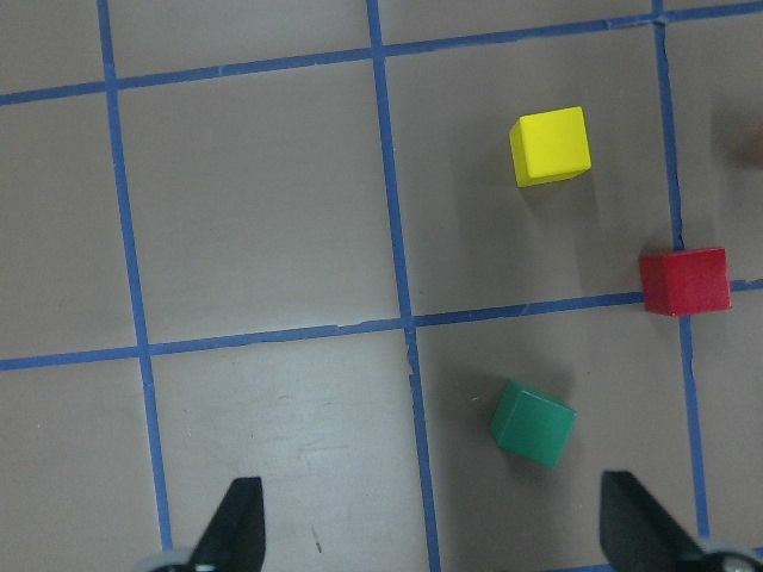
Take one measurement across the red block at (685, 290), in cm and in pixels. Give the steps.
Actual span ≈ 4.8 cm
Opposite edges: (682, 252), (688, 314)
Span in pixels = √((688 − 682)² + (314 − 252)²) = 62 px
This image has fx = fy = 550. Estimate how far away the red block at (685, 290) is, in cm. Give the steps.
Depth = focal length × actual span / span in pixels = 550 × 4.8 / 62 = 42.6 cm
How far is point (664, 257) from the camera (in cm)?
43.3
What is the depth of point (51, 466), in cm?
49.8
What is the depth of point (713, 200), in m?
0.477
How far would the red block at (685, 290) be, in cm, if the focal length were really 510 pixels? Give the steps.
Depth = focal length × actual span / span in pixels = 510 × 4.8 / 62 = 39.5 cm
